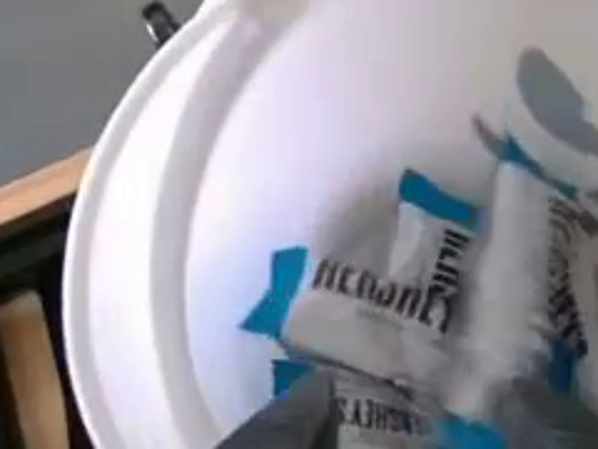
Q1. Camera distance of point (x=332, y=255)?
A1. 24 cm.

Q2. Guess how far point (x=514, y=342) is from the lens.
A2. 23 cm.

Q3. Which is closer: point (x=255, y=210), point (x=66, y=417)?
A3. Point (x=255, y=210).

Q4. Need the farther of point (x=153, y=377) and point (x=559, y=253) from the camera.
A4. Point (x=559, y=253).

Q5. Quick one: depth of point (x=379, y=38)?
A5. 20 cm.

